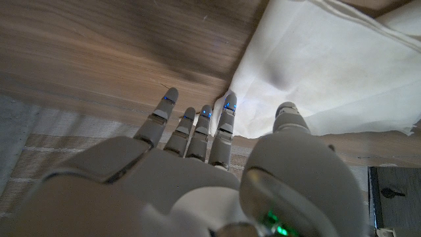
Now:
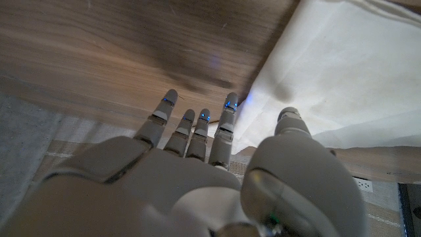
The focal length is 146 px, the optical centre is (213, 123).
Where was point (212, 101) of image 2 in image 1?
[197, 91]
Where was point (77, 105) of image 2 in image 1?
[57, 96]
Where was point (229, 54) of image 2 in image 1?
[211, 46]
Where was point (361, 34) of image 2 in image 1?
[321, 30]
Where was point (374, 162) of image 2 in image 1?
[346, 147]
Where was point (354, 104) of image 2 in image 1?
[320, 93]
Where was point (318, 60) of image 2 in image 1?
[289, 52]
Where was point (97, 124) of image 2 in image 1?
[80, 116]
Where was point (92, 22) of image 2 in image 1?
[70, 8]
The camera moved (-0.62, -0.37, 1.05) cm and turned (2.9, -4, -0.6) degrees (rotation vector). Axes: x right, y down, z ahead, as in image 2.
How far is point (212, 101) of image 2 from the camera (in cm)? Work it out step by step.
In image 1: (197, 91)
Lens distortion: small
With the camera's turn undone = (197, 91) rotated by (-2.9, 4, 0.6) degrees = (208, 99)
Shift in x = 208 − 212 = -4 px, too small to triangulate
Estimated depth ≈ 23.5 cm
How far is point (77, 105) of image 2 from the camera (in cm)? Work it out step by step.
In image 1: (57, 96)
Lens distortion: small
With the camera's turn undone = (57, 96) rotated by (-2.9, 4, 0.6) degrees = (79, 104)
Shift in x = 79 − 77 = 2 px, too small to triangulate
Estimated depth ≈ 43.9 cm
